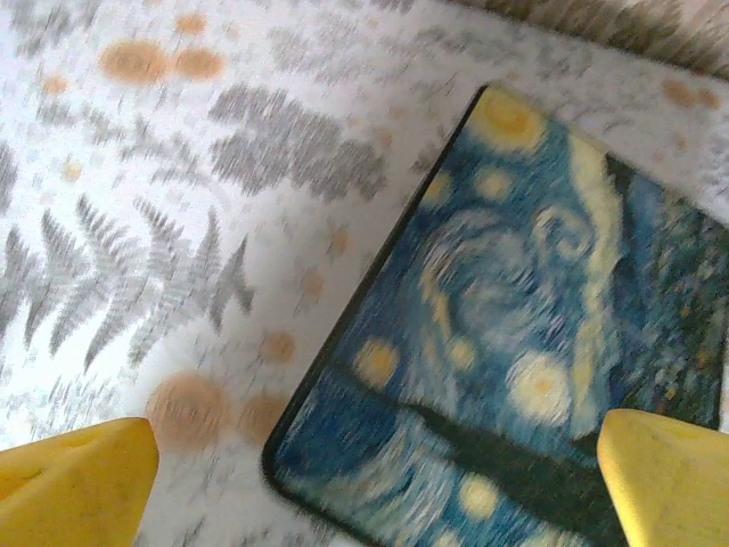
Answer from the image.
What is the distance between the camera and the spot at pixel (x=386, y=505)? Somewhere near 0.158 metres.
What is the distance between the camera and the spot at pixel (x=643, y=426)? Somewhere near 0.080 metres.
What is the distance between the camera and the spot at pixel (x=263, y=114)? Somewhere near 0.313 metres.
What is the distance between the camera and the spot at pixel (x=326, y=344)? Somewhere near 0.176 metres.
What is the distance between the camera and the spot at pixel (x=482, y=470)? Somewhere near 0.170 metres.
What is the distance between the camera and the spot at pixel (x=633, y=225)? Somewhere near 0.241 metres.
